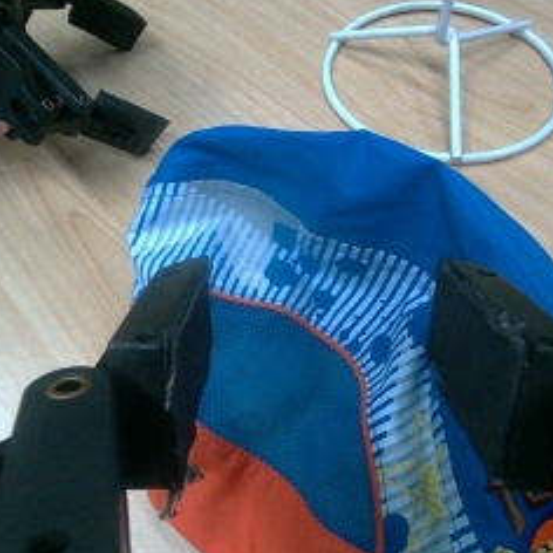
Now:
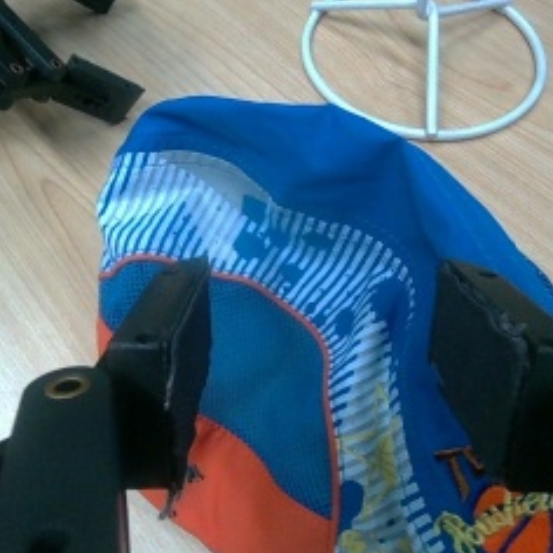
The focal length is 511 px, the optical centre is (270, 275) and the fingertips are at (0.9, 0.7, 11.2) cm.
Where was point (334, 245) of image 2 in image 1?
[367, 271]
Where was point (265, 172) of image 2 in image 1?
[297, 199]
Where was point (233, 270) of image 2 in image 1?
[264, 298]
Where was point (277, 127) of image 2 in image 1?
[308, 154]
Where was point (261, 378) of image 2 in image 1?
[296, 407]
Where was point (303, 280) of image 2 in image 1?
[336, 306]
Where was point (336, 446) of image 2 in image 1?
[377, 477]
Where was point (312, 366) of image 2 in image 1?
[349, 394]
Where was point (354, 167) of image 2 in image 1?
[389, 191]
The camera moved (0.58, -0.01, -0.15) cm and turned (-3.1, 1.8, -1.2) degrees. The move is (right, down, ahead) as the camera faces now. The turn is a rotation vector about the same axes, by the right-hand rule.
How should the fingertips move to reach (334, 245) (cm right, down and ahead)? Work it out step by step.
In image 1: (367, 271)
Lens distortion: small
Corrected for the turn = (367, 271) rotated by (3.1, -1.8, 1.2) degrees = (351, 245)
Disparity in x = 351 - 334 = 17 px
Pixels from centre = 351 - 270 = 81 px
Depth = (focal length · move right - pixels from centre · move ahead) / disparity = (511 · 0.58 - 81 · (-0.15)) / 17 = (296.38 - (-12.15)) / 17 = 308.53 / 17 = 18.1 cm
Right of the camera = (x - centre x) · depth / focal length = (334 - 270) · 18.1 / 511 = 2.3 cm
Down from the camera = (y - centre y) · depth / focal length = (245 - 275) · 18.1 / 511 = -1.1 cm
From the fingertips = (right, down, depth) - fingertips = (2.3, -1.1, 18.1) - (0.9, 0.7, 11.2) = (1.4, -1.8, 6.9) cm
Between the fingers? no
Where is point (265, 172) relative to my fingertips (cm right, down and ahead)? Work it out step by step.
In image 1: (297, 199)
Lens distortion: small
Corrected for the turn = (297, 199) rotated by (3.1, -1.8, 1.2) degrees = (283, 171)
Disparity in x = 283 - 265 = 18 px
Pixels from centre = 283 - 270 = 13 px
Depth = (focal length · move right - pixels from centre · move ahead) / disparity = (511 · 0.58 - 13 · (-0.15)) / 18 = (296.38 - (-1.95)) / 18 = 298.33 / 18 = 16.6 cm
Right of the camera = (x - centre x) · depth / focal length = (265 - 270) · 16.6 / 511 = -0.2 cm
Down from the camera = (y - centre y) · depth / focal length = (172 - 275) · 16.6 / 511 = -3.3 cm
From the fingertips = (right, down, depth) - fingertips = (-0.2, -3.3, 16.6) - (0.9, 0.7, 11.2) = (-1.1, -4.0, 5.4) cm
Between the fingers? no
